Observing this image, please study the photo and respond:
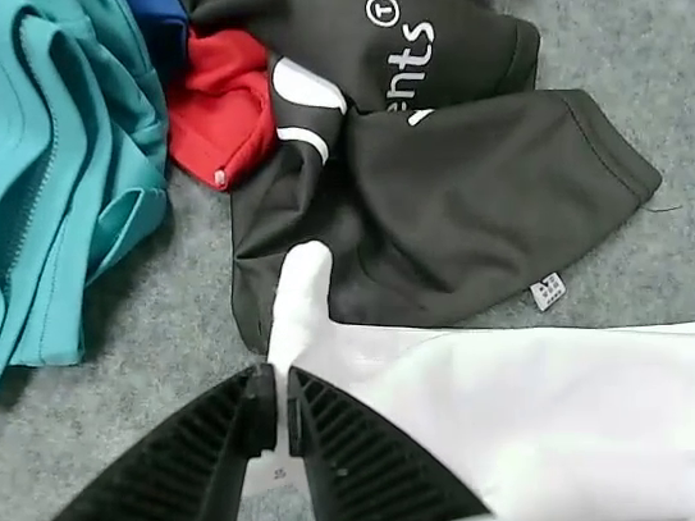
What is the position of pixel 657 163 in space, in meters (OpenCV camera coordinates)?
(0.140, -0.044, 0.273)

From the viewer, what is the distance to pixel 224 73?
0.802 ft

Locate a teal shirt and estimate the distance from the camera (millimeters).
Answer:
(9, 173), 207 millimeters

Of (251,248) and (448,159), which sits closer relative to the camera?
(251,248)

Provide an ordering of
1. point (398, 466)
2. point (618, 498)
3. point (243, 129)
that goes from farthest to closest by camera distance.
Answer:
1. point (243, 129)
2. point (618, 498)
3. point (398, 466)

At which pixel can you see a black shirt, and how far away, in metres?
[458,199], 0.251 metres

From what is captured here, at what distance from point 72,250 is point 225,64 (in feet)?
0.325

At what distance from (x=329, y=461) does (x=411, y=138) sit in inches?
6.12

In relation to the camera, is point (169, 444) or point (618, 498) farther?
point (618, 498)

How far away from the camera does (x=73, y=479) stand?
20.5 cm

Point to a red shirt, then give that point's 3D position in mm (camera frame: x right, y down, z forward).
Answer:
(219, 118), at (-55, -61, 249)

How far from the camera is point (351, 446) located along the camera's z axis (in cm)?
10.0

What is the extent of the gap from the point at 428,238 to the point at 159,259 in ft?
0.362

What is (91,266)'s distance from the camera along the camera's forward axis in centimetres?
21.5

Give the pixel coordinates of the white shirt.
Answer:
(534, 417)

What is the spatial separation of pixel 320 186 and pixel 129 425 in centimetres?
11.6

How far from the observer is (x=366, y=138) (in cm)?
22.1

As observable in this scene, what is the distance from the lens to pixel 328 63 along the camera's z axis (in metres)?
0.213

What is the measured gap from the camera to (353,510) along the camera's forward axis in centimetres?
8.7

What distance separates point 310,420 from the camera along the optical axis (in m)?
0.109

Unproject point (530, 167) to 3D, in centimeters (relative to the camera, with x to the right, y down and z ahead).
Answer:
(8.0, -4.1, 26.0)
